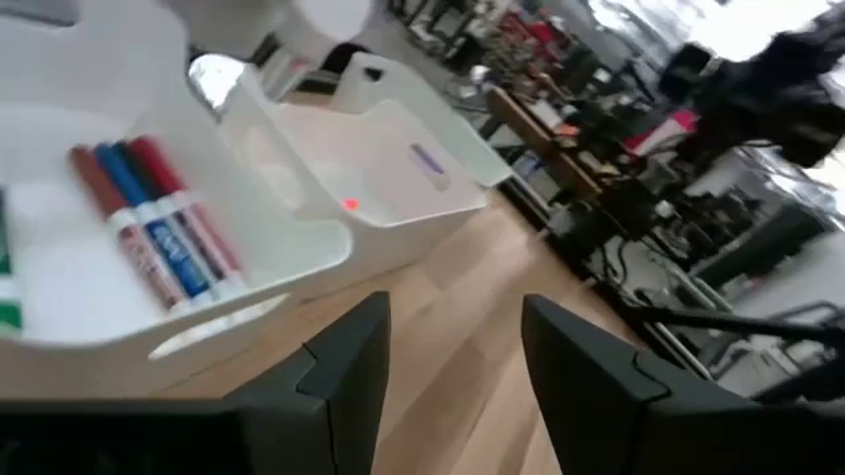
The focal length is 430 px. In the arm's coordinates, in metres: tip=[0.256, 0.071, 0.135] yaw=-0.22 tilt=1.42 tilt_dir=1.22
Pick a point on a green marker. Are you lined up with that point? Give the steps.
Green marker: at (9, 296)
Spot straight below the gripper: below the picture
Offset right in the picture ≈ -0.111 m
Offset up in the picture ≈ 0.044 m
Picture right, in the arm's axes = (cos(yaw), sin(yaw)) = (cos(-0.22), sin(-0.22)) = (0.976, -0.218)
Picture up, in the arm's axes = (-sin(yaw), cos(yaw)) = (0.218, 0.976)
Move = offset right × picture right + offset up × picture up = -0.111 × (0.976, -0.218) + 0.044 × (0.218, 0.976) = (-0.099, 0.067) m
New position = tip + move = (0.256, 0.071) + (-0.099, 0.067) = (0.157, 0.138) m
Distance to move = √((-0.099)² + 0.067²) = 0.120 m
Lined up (within 0.02 m)? 0.120 ≥ 0.02, so no
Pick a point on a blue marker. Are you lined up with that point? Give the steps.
Blue marker: at (172, 248)
Spot straight below the gripper: below the picture
Offset right in the picture ≈ -0.081 m
Offset up in the picture ≈ 0.107 m
Picture right, in the arm's axes = (cos(yaw), sin(yaw)) = (cos(-0.22), sin(-0.22)) = (0.976, -0.218)
Picture up, in the arm's axes = (-sin(yaw), cos(yaw)) = (0.218, 0.976)
Move = offset right × picture right + offset up × picture up = -0.081 × (0.976, -0.218) + 0.107 × (0.218, 0.976) = (-0.056, 0.122) m
New position = tip + move = (0.256, 0.071) + (-0.056, 0.122) = (0.200, 0.193) m
Distance to move = √((-0.056)² + 0.122²) = 0.134 m
Lined up (within 0.02 m)? 0.134 ≥ 0.02, so no
